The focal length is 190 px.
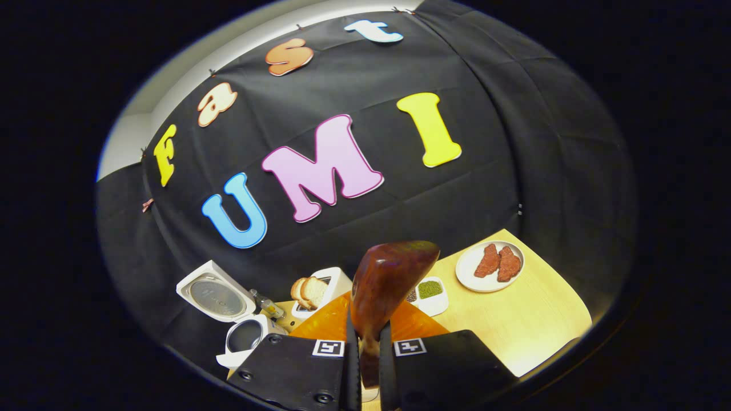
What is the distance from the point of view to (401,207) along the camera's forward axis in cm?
63.7

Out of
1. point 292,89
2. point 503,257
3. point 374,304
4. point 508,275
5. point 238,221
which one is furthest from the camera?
point 238,221

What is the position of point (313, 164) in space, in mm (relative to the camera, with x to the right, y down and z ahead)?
(-180, -173, 590)

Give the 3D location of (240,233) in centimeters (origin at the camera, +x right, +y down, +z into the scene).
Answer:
(-52.2, 11.5, 62.6)

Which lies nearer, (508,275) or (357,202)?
(508,275)

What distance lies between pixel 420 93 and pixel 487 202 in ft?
1.836

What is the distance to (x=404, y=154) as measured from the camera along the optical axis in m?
0.591

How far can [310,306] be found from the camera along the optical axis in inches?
15.86

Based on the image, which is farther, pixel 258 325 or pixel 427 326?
pixel 258 325

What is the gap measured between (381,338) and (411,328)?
1.9 cm

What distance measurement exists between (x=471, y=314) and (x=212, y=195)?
3.239ft

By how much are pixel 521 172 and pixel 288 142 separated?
0.958 m

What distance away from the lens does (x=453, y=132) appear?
1.860 feet

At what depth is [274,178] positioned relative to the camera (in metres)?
0.595

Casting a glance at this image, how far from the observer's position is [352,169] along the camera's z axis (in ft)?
1.971

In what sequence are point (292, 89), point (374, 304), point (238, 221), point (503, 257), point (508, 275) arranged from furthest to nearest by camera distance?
point (238, 221) > point (292, 89) > point (503, 257) > point (508, 275) > point (374, 304)

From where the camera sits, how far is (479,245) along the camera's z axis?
0.500 m

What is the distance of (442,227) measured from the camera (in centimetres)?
66.6

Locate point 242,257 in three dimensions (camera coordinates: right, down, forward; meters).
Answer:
(-0.542, 0.238, 0.643)

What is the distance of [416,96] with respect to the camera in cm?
52.8

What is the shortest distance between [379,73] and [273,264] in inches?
37.82

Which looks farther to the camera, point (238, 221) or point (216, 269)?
point (238, 221)

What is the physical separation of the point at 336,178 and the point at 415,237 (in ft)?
1.234
